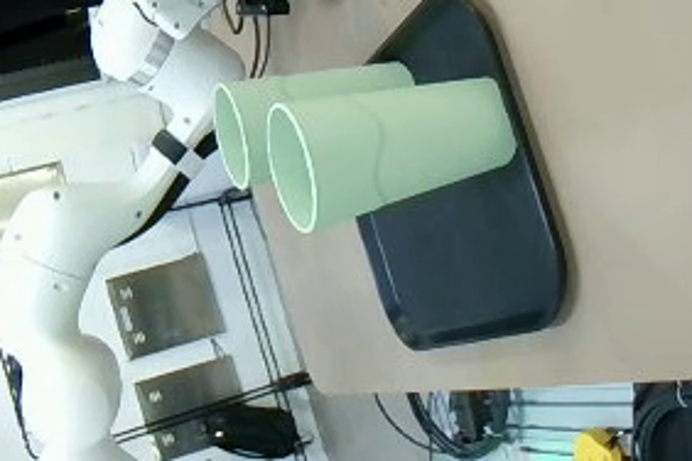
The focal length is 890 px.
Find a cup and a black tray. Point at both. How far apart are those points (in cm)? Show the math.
Cup: at (347, 155), depth ~ 54.6 cm
Black tray: at (467, 253), depth ~ 73.2 cm
Offset in the image plane ~ 9.8 cm
Depth offset = 73.2 - 54.6 = 18.6 cm
Total distance = sqrt(offset in the image plane**2 + depth offset**2) = sqrt(9.8**2 + 18.6**2) = 21.0 cm
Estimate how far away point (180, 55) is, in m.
0.883
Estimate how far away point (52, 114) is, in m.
4.226
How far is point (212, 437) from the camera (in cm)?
414.2
